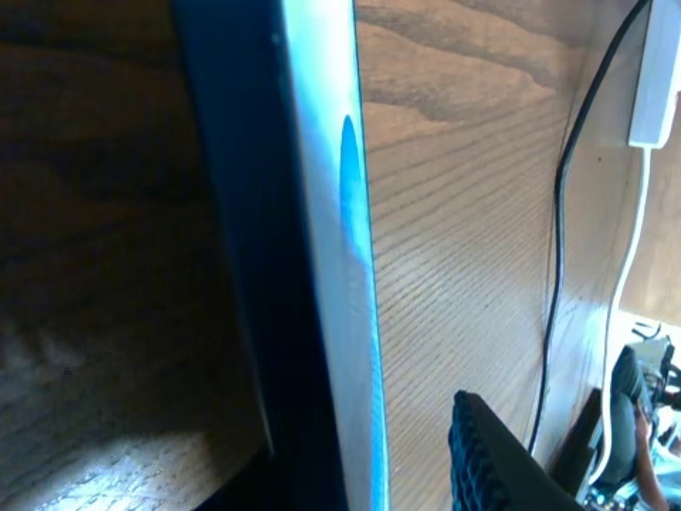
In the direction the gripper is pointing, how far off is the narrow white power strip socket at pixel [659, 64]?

Roughly 31.6 cm

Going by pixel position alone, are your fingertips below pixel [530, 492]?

No

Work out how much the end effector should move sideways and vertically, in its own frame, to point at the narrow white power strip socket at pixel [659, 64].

20.5 cm right, 4.9 cm up

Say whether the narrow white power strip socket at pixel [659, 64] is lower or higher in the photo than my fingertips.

Higher

